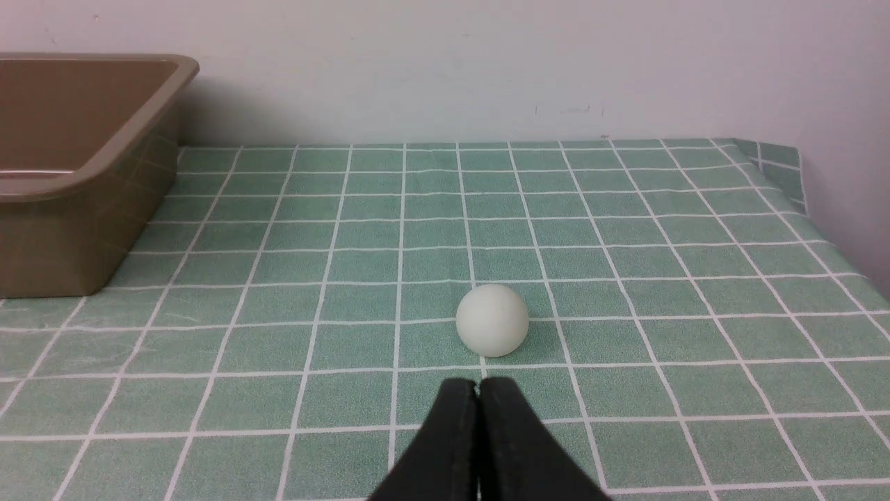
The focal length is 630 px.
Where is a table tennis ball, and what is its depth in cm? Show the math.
Position in the image: (492, 314)
Opposite edges: (456, 320), (528, 320)
Apparent span = 528 - 456 = 72 px
True span ≈ 4.0 cm
Depth = focal length · true span / apparent span = 630 · 4.0 / 72 = 35.0 cm
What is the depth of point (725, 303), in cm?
40.1
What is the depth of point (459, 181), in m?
0.533
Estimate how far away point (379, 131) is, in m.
0.588
